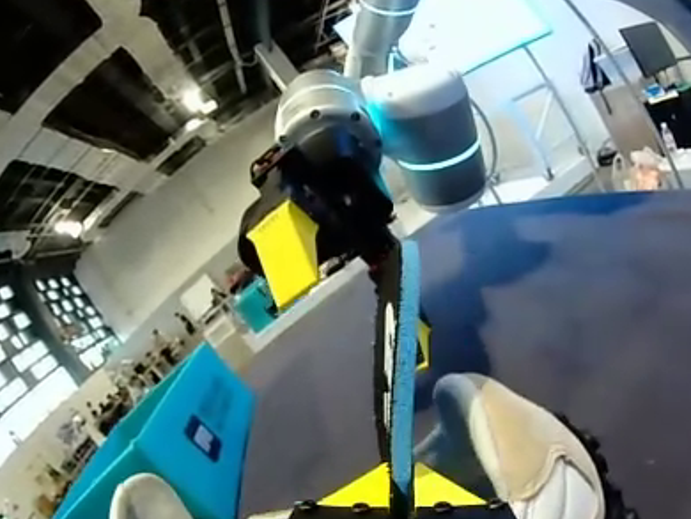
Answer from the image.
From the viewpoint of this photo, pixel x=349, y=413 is 383 mm away.
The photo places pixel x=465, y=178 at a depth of 396 mm.
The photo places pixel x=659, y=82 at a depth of 1624 mm.
